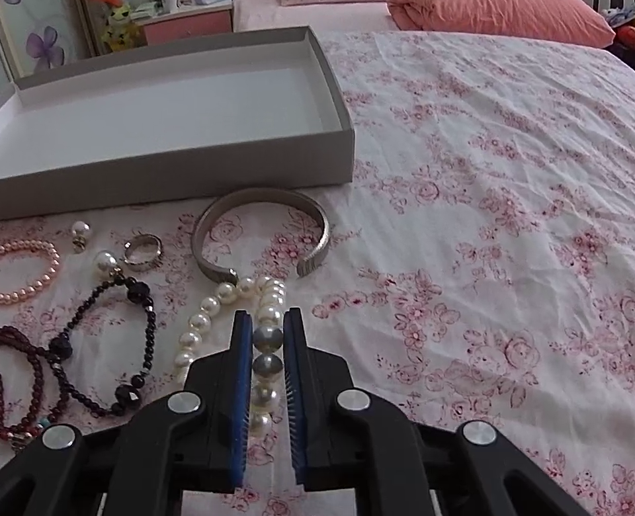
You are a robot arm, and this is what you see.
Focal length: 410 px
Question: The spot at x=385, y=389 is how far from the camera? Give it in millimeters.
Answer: 148mm

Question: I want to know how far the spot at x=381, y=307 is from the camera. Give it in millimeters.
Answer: 173mm

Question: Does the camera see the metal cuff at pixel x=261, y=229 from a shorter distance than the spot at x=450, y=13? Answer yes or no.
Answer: yes

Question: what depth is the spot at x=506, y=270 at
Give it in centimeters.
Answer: 18.3cm

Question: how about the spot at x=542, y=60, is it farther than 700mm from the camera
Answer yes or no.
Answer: no

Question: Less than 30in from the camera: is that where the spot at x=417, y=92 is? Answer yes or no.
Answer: yes

